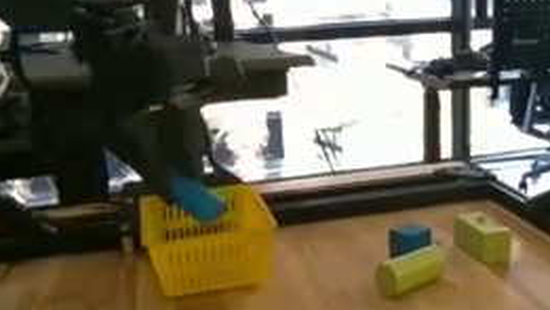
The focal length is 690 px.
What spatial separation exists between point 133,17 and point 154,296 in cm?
23.6

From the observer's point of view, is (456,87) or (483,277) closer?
(483,277)

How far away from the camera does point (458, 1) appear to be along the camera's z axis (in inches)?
143.08

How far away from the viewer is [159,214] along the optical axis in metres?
0.648

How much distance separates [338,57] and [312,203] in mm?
2758

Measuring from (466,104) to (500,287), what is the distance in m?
2.784

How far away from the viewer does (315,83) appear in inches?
137.26

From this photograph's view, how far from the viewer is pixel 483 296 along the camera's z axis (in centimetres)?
55.2

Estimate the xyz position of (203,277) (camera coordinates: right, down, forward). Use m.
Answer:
(-0.061, 0.107, 0.602)

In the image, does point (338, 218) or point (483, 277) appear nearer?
point (483, 277)

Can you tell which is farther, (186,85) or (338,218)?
(338,218)

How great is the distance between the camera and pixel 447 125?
3.169 meters

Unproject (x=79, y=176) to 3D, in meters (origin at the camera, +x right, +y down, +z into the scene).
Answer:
(-0.270, 0.033, 1.010)

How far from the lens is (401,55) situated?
3.508m

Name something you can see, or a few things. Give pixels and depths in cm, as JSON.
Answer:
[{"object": "bin", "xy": [205, 249], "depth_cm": 59.3}]

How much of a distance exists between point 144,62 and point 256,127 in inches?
113.97

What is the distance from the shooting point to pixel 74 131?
54.1cm

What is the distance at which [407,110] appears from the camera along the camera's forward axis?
11.587 feet
